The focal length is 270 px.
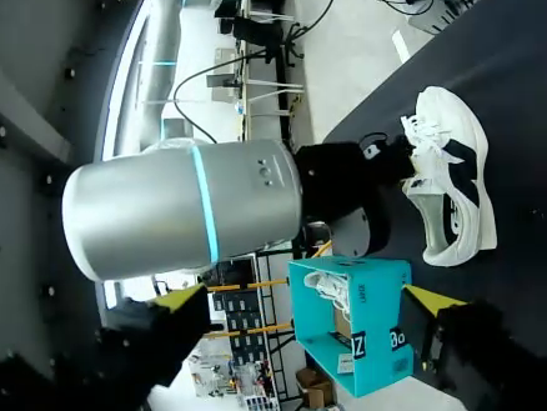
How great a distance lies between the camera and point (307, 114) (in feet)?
9.659

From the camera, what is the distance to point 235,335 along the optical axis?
2.543m

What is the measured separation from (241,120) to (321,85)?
44.03 inches

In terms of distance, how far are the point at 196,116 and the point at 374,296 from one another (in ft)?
11.321

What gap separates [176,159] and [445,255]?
1.101 ft

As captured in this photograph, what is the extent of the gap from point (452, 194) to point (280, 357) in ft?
11.613

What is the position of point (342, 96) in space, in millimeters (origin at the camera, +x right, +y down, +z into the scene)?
(599, -962, 2128)

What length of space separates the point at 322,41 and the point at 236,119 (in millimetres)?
1605

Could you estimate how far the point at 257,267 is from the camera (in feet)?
9.217

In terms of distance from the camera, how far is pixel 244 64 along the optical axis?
294.1 centimetres

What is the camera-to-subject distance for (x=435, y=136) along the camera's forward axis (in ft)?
1.034

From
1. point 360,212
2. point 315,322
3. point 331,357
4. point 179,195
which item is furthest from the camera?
point 315,322

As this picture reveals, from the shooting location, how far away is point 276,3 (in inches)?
140.25

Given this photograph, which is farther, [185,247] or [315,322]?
[315,322]

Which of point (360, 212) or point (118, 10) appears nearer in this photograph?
point (360, 212)

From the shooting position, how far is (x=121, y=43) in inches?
116.74

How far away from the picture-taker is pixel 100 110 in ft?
9.276

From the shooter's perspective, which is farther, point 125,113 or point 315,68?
point 125,113

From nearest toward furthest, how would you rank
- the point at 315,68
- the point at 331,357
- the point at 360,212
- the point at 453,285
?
the point at 360,212 → the point at 453,285 → the point at 331,357 → the point at 315,68

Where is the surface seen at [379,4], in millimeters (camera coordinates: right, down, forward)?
(729, -1473, 1389)

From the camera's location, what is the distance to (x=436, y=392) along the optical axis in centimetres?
112.2

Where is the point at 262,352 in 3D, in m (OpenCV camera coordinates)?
(-0.161, 1.719, 2.733)

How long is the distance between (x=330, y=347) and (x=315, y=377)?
9.166ft
